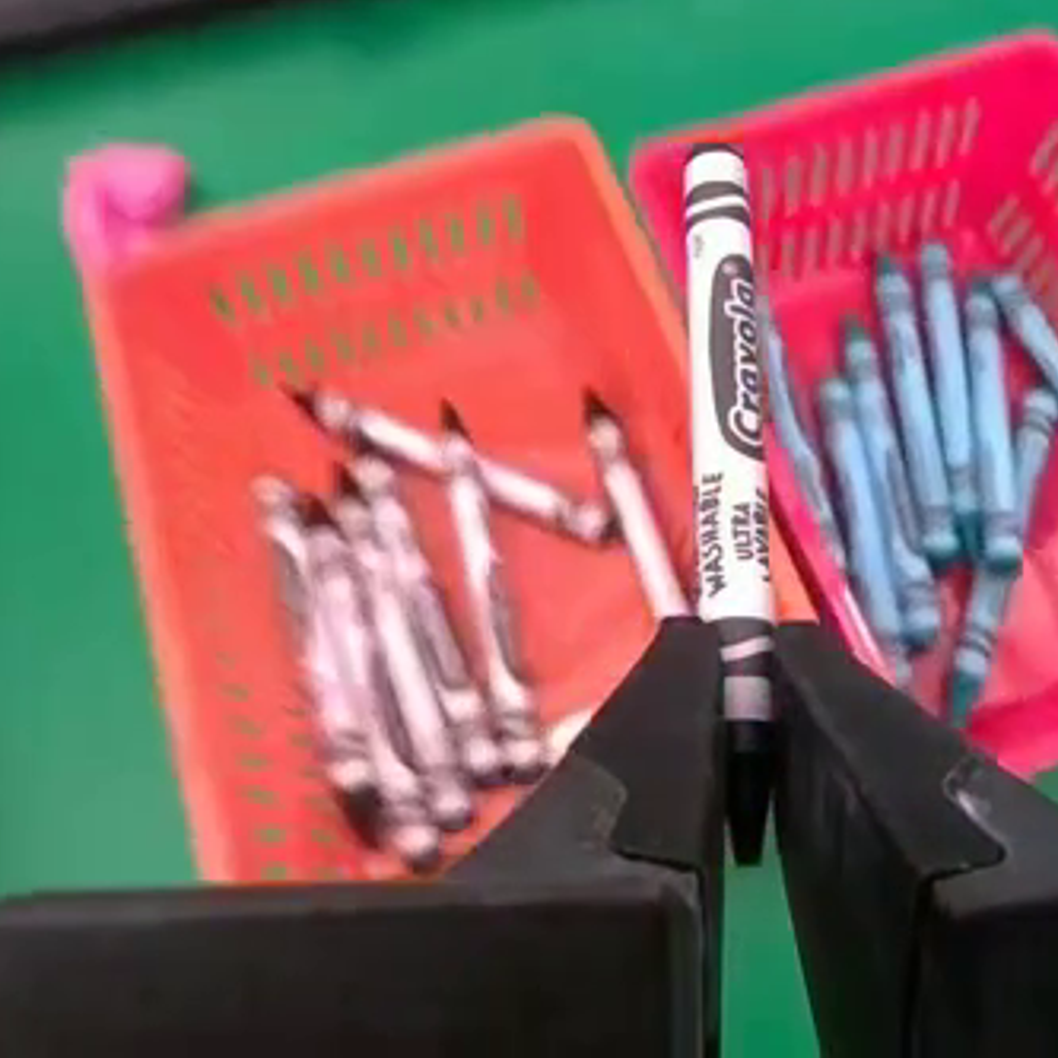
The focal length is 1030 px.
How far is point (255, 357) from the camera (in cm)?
25.0
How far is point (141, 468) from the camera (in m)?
0.202
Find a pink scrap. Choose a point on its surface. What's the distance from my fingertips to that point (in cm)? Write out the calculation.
Where the fingertips would meet: pixel (746, 677), depth ≈ 11.0 cm
Pink scrap: pixel (119, 198), depth ≈ 28.8 cm
Forward = object depth − fingertip depth = 28.8 − 11.0 = 17.8 cm
Right of the fingertips ≈ -16.0 cm
Down from the fingertips ≈ -10.3 cm
Distance = √(forward² + right² + down²) = √(17.8² + (-16.0)² + (-10.3)²) = 26.1 cm
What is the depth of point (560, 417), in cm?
26.6
